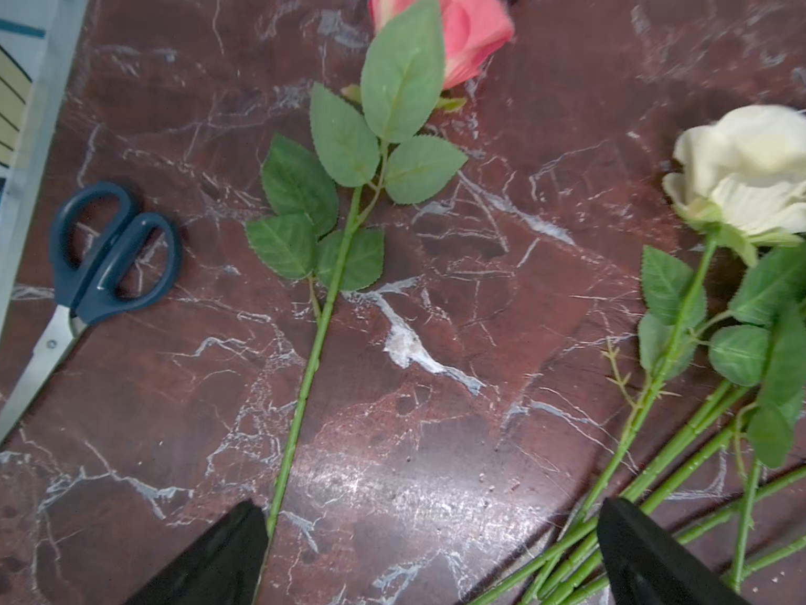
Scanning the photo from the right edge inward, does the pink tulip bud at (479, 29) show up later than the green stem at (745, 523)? yes
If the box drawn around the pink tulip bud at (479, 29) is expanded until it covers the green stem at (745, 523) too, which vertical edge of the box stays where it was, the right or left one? left
